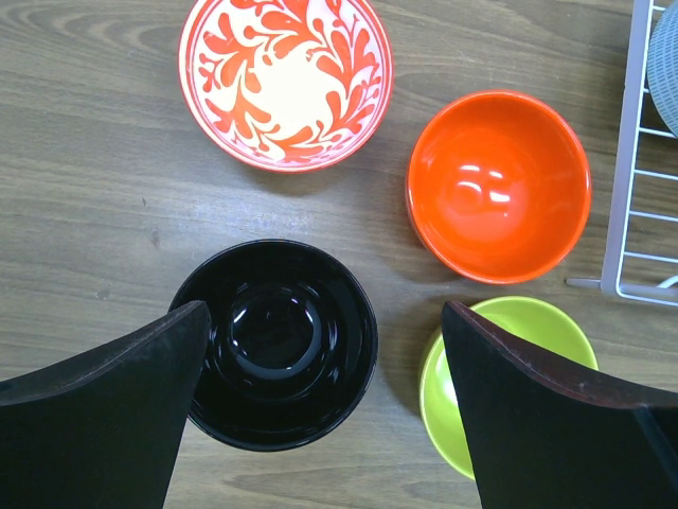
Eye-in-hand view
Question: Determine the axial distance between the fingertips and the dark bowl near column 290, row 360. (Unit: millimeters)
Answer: Around 37 mm to go.

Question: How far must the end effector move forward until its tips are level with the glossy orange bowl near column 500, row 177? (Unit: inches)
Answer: 5.1 in.

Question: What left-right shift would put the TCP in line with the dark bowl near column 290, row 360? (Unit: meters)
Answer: Roughly 0.026 m left for the dark bowl near column 290, row 360.

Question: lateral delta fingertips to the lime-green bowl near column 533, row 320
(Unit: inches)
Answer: Maybe 5.0 in right.

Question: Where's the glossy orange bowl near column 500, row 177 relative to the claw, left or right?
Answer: Right.

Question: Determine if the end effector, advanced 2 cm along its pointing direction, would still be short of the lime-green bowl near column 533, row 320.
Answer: Yep

